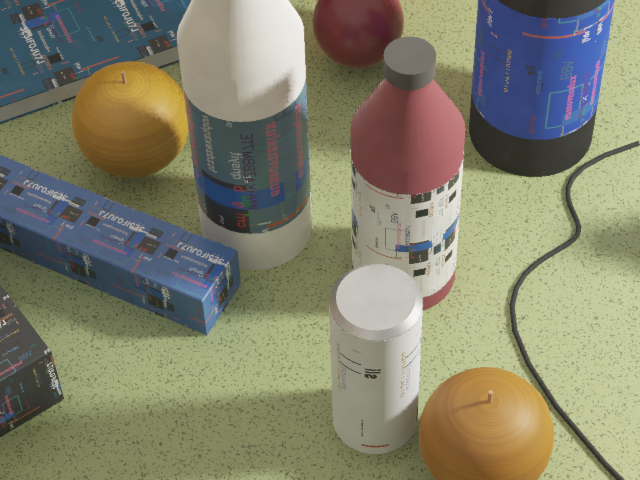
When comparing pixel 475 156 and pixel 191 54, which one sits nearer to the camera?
pixel 191 54

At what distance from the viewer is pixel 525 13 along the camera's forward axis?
1.041 metres

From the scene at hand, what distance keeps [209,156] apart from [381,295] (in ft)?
0.542

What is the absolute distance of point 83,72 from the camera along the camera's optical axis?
120.9 cm

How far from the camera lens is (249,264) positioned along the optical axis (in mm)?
1114

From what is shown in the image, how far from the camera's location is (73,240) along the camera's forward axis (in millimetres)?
1088

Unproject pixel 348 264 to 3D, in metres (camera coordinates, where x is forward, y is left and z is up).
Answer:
(1.120, -0.019, -0.016)

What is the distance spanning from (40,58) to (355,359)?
1.332ft

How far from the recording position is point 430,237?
1.034m

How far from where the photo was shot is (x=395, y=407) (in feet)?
3.237

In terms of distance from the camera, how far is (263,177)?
104.3 cm

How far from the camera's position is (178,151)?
114.9 cm

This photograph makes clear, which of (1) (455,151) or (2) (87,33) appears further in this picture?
(2) (87,33)

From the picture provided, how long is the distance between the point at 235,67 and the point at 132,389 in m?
0.229

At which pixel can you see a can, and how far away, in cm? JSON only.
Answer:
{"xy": [375, 357], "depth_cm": 93.9}

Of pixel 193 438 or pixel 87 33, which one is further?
pixel 87 33

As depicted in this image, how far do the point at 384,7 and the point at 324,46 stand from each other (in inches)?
2.06

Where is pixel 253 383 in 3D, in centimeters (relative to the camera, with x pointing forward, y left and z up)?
(106.4, 4.3, -9.2)
